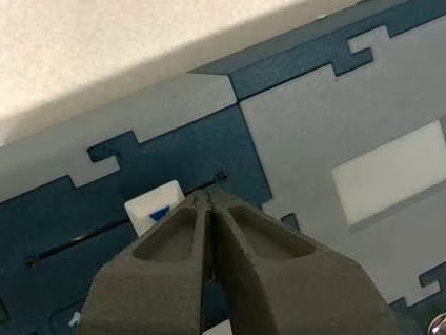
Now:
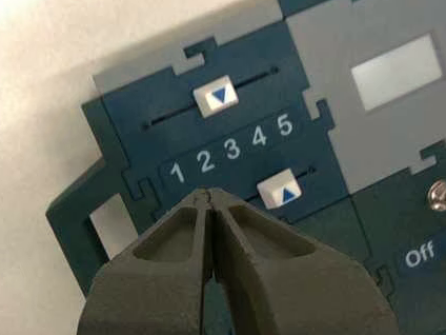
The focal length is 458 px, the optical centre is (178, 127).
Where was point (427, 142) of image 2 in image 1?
[430, 264]
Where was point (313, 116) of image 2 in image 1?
hidden
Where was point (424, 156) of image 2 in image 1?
[424, 282]
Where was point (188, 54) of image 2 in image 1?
[95, 157]
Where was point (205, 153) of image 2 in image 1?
hidden
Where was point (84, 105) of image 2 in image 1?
out of view
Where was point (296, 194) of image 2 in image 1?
out of view
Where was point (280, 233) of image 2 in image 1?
on the gripper
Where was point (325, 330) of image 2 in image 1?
on the gripper
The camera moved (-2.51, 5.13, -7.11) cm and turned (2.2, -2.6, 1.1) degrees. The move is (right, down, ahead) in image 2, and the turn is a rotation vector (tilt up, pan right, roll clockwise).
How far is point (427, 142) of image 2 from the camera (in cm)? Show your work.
Match in image 1: (430, 264)
Lens distortion: small
With the camera's turn undone = (430, 264) rotated by (-2.2, 2.6, -1.1) degrees = (464, 282)
Parallax in y = 282 - 142 = 140 px
Pixels from centre = 282 - 127 = 155 px
Depth = (focal length * move down - pixels from centre * move ahead) / parallax = (458 * 5.13 - 155 * (-7.11)) / 140 = (2349.54 - (-1102.05)) / 140 = 3451.59 / 140 = 24.7 cm
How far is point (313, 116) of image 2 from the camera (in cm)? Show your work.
Match in image 1: hidden, so can't triangulate
Depth ≈ 23.4 cm
